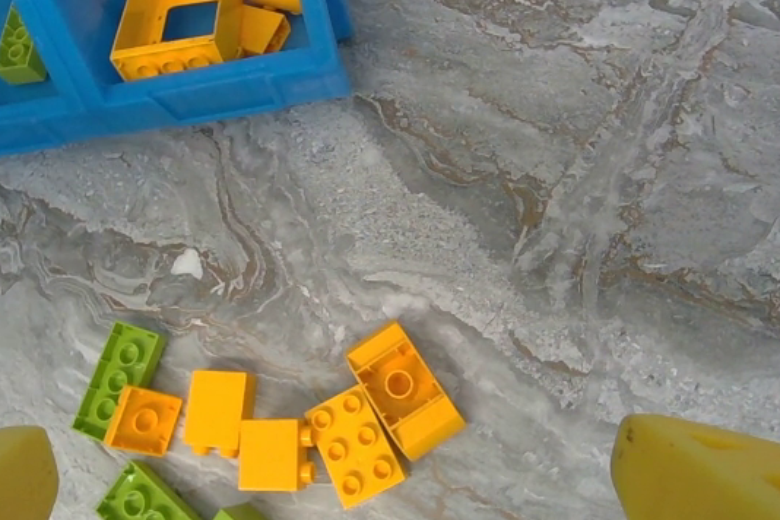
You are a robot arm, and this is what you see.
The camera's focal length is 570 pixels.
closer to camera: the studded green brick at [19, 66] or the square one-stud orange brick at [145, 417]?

the square one-stud orange brick

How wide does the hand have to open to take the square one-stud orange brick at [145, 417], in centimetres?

3.4 cm

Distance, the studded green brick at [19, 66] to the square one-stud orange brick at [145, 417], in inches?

10.7 in

